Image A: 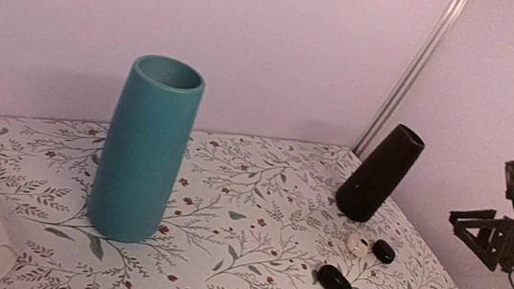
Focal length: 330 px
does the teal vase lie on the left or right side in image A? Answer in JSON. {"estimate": "left"}
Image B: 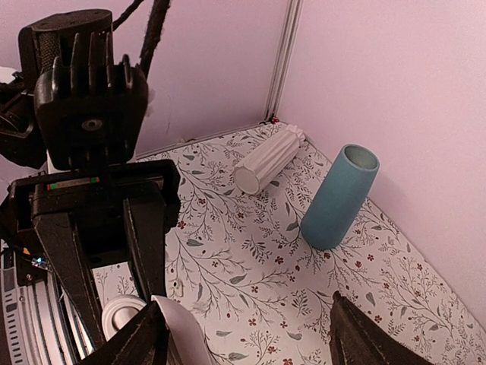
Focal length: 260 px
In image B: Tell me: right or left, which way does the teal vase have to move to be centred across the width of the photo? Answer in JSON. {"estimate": "left"}
